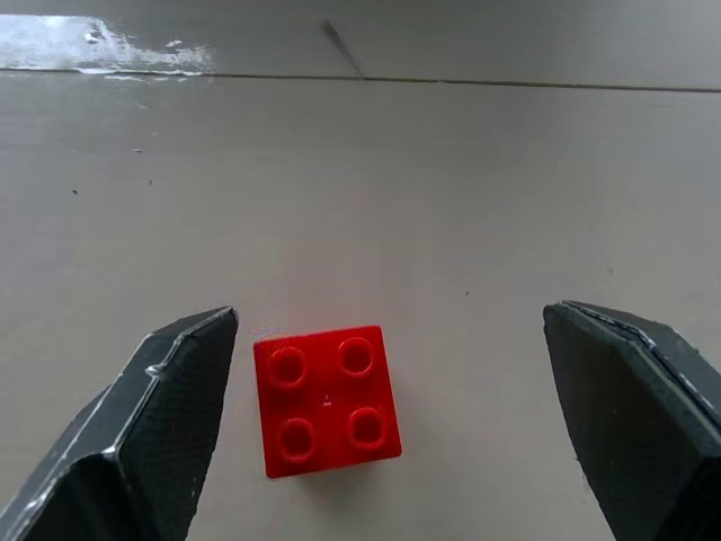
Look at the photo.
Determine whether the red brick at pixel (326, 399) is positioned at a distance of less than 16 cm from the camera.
Yes.
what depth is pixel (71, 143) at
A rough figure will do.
Approx. 15 cm.
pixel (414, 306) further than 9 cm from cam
Yes.
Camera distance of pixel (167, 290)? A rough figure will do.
Approx. 13 cm.
